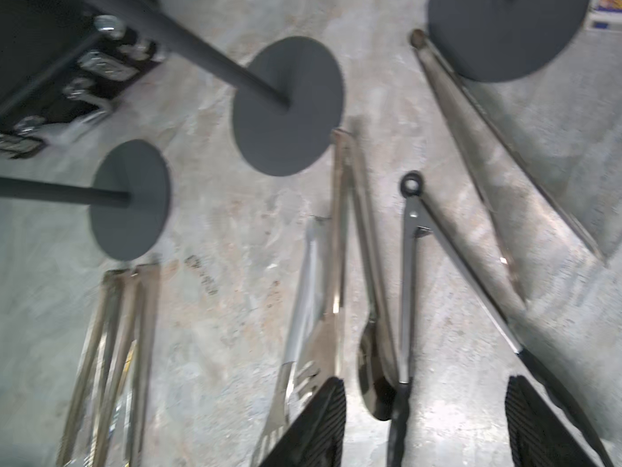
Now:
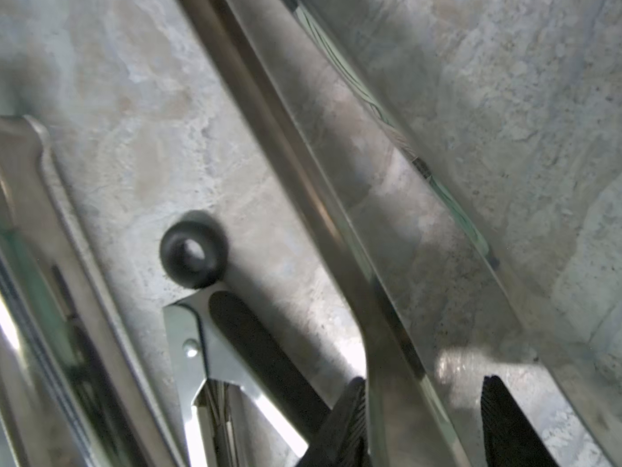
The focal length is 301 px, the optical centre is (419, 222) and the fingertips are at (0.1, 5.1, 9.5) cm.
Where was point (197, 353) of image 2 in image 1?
[415, 216]
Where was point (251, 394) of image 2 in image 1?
[433, 232]
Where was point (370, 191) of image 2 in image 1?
[484, 162]
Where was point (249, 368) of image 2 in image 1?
[434, 222]
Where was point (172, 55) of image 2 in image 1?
[417, 115]
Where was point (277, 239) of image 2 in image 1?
[444, 182]
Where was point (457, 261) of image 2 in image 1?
[519, 190]
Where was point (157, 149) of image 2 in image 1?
[403, 147]
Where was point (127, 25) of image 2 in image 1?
[402, 105]
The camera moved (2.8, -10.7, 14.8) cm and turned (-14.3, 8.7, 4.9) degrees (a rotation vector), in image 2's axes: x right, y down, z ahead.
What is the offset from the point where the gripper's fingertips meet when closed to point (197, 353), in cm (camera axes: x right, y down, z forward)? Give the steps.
Match in image 1: (415, 216)
Lens distortion: small
Without the rotation = (415, 216) rotated by (14.3, -8.7, -4.9) degrees = (364, 141)
Disparity in y = 141 - 353 = -212 px
Pixels from centre = 141 - 222 = -81 px
Depth = (focal length * move down - pixels from centre * move ahead) / disparity = (301 * (-10.7) - (-81) * 14.8) / (-212) = (-3220.7 - (-1198.8)) / (-212) = -2021.9 / (-212) = 9.5 cm
Right of the camera ~ -7.1 cm
Down from the camera ~ 3.9 cm
From the fingertips = (right, down, depth) - fingertips = (-7.1, 3.9, 9.5) - (0.1, 5.1, 9.5) = (-7.2, -1.2, 0.0) cm
If I closed now, would that point be between the fingertips? no
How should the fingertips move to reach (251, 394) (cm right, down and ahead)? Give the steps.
Match in image 1: (433, 232)
Lens distortion: small
Without the rotation = (433, 232) rotated by (14.3, -8.7, -4.9) degrees = (384, 156)
Disparity in y = 156 - 394 = -238 px
Pixels from centre = 156 - 222 = -66 px
Depth = (focal length * move down - pixels from centre * move ahead) / disparity = (301 * (-10.7) - (-66) * 14.8) / (-238) = (-3220.7 - (-976.8)) / (-238) = -2243.9 / (-238) = 9.4 cm
Right of the camera ~ -5.3 cm
Down from the camera ~ 5.0 cm
From the fingertips = (right, down, depth) - fingertips = (-5.3, 5.0, 9.4) - (0.1, 5.1, 9.5) = (-5.4, -0.1, -0.1) cm
If I closed now, would that point be between the fingertips? no
